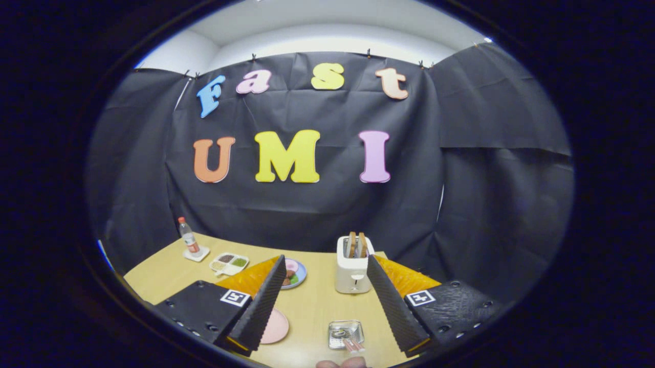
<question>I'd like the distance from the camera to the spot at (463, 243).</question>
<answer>55.2 cm</answer>
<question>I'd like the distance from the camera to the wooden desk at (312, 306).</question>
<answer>38.3 cm</answer>
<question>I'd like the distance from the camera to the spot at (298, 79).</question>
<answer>72.9 cm</answer>
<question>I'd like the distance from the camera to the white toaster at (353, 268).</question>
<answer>41.2 cm</answer>
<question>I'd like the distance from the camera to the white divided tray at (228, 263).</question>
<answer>51.9 cm</answer>
